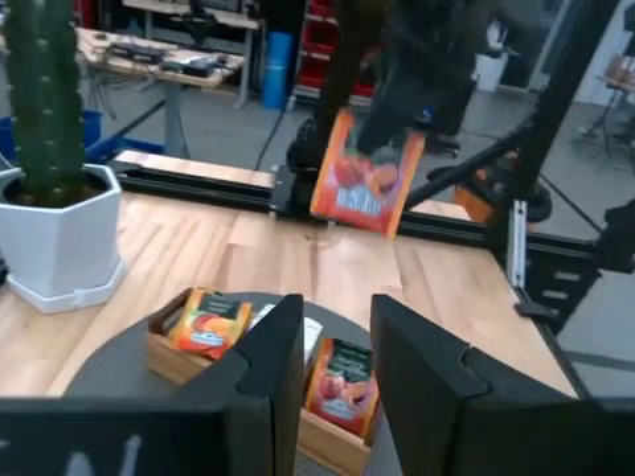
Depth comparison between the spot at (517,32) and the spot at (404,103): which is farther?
The spot at (404,103).
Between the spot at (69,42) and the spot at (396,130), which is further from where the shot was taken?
The spot at (69,42).
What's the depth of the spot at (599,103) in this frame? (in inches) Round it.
188 inches.
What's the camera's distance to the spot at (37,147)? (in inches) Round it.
16 inches.
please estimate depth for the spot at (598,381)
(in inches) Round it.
71 inches.
